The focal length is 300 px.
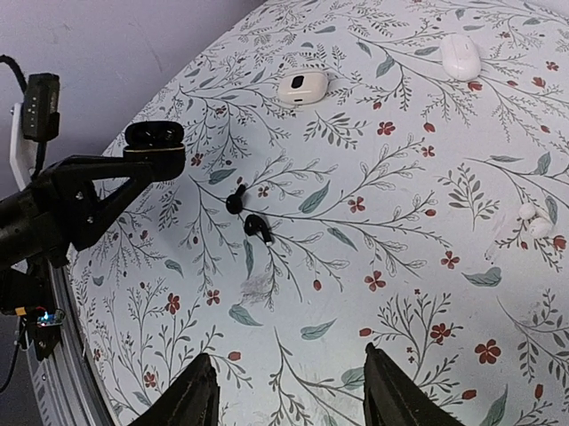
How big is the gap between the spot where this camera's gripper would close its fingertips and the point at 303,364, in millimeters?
112

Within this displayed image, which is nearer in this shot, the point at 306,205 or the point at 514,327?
the point at 514,327

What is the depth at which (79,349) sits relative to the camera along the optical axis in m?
0.278

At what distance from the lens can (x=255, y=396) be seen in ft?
0.628

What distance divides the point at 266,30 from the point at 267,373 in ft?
1.534

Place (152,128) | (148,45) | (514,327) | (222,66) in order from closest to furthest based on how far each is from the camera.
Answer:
(514,327) → (152,128) → (222,66) → (148,45)

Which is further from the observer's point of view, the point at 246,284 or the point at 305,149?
the point at 305,149

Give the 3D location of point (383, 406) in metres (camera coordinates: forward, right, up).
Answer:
(0.074, 0.029, -0.058)

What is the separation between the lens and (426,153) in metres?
0.227

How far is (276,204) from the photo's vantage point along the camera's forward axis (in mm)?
262

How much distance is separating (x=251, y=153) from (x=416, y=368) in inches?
9.51

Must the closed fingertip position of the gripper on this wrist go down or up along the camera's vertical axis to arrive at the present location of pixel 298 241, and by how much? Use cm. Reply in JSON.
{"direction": "up", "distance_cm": 2.8}

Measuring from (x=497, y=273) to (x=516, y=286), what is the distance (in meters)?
0.017

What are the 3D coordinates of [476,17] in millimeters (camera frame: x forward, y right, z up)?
(275, 239, 244)

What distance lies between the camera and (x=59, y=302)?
33.0 centimetres

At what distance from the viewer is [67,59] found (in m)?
0.384

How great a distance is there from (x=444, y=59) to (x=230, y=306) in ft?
0.992

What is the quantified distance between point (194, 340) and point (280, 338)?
0.079m

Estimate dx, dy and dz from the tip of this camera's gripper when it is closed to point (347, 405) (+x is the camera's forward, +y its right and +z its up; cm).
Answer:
(7.4, 3.8, -7.4)

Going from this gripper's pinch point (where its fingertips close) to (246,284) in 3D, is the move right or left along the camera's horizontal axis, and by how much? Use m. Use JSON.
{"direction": "left", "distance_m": 0.033}

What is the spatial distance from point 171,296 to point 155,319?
0.095 feet

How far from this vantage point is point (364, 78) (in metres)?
0.292

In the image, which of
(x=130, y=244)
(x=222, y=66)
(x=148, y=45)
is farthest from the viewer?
(x=148, y=45)

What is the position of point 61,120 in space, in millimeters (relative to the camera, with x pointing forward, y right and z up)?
(432, -409, 166)

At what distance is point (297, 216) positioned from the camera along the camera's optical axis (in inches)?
9.76

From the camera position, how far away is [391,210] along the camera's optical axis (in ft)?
0.715

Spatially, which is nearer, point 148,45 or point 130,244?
point 130,244
